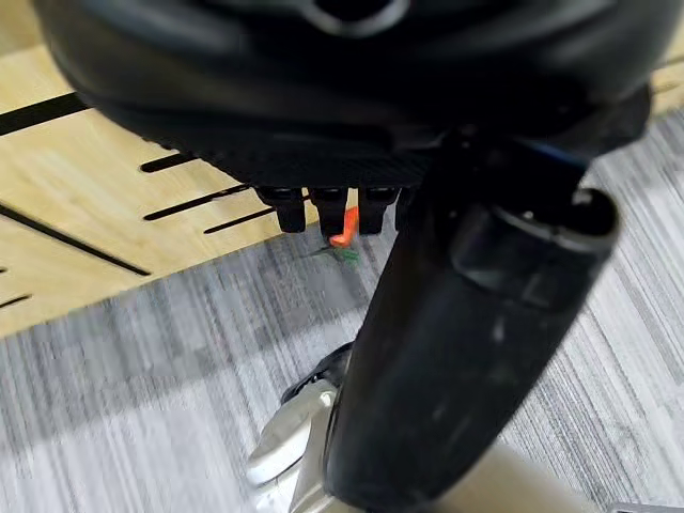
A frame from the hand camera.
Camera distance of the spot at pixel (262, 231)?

about 61.6 cm

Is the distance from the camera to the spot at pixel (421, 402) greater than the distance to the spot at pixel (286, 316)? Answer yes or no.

no

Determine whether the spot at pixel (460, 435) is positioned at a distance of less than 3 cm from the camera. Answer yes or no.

no

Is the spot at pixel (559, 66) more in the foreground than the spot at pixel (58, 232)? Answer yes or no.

yes

